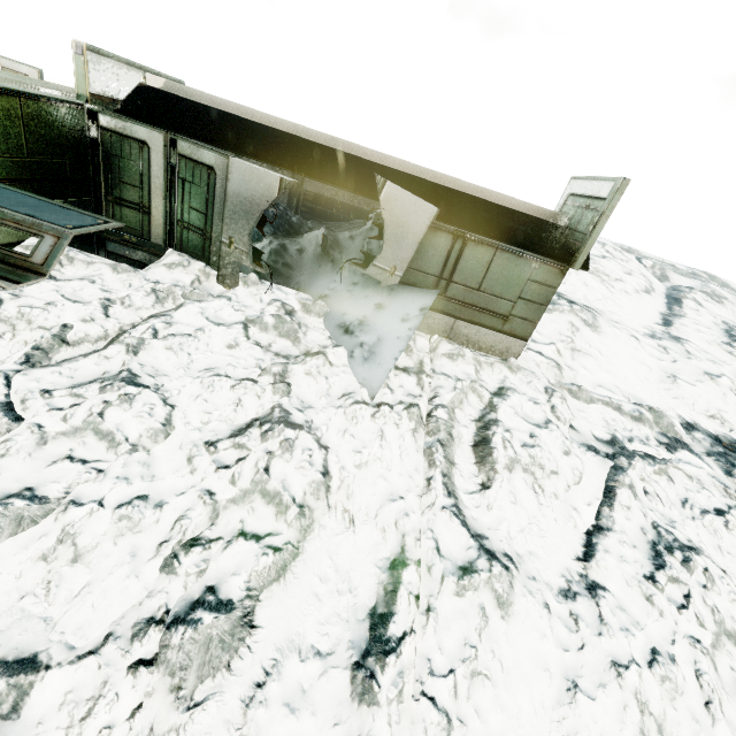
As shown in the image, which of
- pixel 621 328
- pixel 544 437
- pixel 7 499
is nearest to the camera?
pixel 7 499

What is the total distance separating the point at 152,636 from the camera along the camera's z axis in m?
3.42

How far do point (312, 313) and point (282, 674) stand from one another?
635 centimetres

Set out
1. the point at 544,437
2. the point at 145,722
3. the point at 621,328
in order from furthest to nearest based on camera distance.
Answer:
the point at 621,328
the point at 544,437
the point at 145,722

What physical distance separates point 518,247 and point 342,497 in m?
6.52

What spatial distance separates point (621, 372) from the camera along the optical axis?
10.1 m

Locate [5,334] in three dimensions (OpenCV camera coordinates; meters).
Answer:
(-5.61, -0.52, 5.69)

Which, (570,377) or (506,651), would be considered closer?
(506,651)

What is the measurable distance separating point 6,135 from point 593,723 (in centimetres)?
1203

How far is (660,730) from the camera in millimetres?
4008

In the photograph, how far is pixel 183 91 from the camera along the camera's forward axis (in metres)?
8.40

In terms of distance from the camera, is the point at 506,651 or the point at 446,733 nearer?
the point at 446,733

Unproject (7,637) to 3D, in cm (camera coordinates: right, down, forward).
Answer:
(-319, 238, 325)

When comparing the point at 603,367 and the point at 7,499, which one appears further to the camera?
the point at 603,367

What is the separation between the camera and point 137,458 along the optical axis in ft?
15.4

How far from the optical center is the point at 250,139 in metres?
8.07

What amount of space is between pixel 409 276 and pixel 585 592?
6.50m

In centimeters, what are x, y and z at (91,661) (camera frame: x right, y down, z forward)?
(-243, 258, 323)

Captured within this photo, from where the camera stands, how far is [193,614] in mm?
3584

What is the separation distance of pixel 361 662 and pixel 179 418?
12.5ft

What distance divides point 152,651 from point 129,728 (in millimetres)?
503

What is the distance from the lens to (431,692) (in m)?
3.72

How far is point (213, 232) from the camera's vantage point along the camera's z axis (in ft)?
26.7
